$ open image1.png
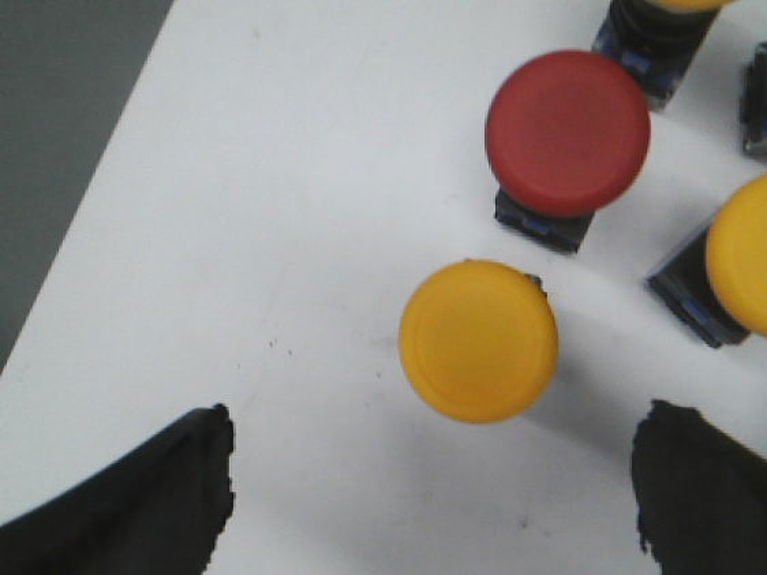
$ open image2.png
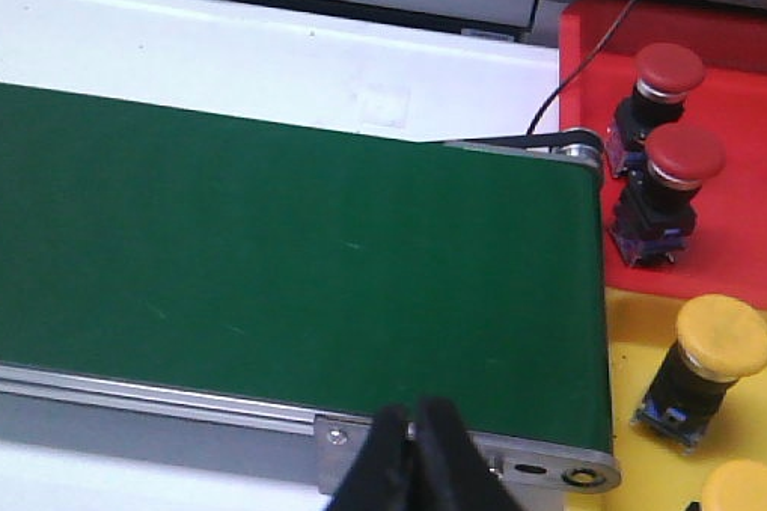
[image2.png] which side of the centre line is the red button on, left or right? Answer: right
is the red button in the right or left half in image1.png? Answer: right
